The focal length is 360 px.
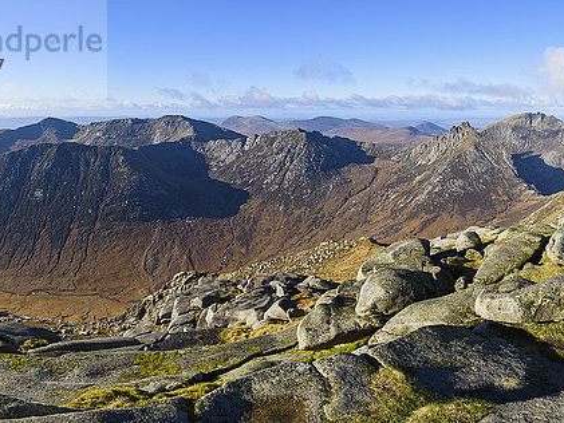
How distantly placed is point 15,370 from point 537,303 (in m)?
29.7

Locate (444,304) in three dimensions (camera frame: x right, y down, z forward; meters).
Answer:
(10.39, 5.98, 22.58)

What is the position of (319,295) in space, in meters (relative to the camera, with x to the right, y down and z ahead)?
(4.77, 10.46, 45.01)

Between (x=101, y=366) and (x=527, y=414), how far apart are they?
73.3 feet

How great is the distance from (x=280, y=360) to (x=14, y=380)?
14178 millimetres

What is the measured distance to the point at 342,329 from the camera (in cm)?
2482

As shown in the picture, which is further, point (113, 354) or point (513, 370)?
point (113, 354)

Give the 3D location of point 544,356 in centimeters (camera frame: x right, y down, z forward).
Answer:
(1271, 705, 1674)

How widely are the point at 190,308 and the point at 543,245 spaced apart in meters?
43.8

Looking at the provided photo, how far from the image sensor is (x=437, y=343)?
15912 millimetres

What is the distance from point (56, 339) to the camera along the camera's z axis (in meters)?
40.5

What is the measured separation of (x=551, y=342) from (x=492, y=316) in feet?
10.0

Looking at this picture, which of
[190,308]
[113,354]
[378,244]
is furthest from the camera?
[378,244]

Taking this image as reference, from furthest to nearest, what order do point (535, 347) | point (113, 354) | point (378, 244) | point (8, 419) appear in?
point (378, 244)
point (113, 354)
point (535, 347)
point (8, 419)

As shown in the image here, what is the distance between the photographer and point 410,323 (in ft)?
71.5

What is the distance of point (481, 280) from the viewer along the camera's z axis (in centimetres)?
2768

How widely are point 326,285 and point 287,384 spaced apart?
118ft

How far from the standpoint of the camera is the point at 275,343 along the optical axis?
89.0ft

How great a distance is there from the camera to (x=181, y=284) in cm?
7860

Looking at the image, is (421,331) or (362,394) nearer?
(362,394)

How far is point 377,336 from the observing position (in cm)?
2179

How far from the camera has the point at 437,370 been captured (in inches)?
564

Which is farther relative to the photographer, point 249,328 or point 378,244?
point 378,244
